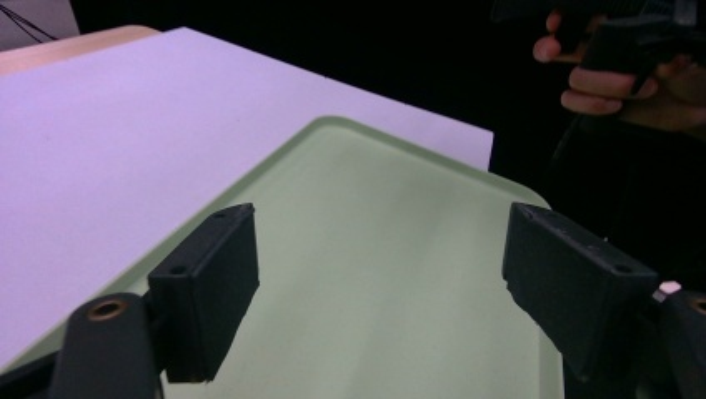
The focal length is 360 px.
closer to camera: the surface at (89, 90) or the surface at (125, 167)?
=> The surface at (125, 167).
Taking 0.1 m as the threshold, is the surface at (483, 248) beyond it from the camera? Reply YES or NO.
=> YES.
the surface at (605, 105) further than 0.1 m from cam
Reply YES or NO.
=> YES.
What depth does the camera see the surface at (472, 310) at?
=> ~0.270 m.
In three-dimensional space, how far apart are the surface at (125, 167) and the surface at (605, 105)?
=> ~0.396 m.
